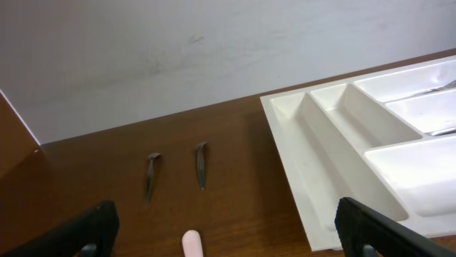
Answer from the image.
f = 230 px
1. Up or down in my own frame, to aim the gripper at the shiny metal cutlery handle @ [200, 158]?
down
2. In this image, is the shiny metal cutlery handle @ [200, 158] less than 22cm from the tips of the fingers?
no
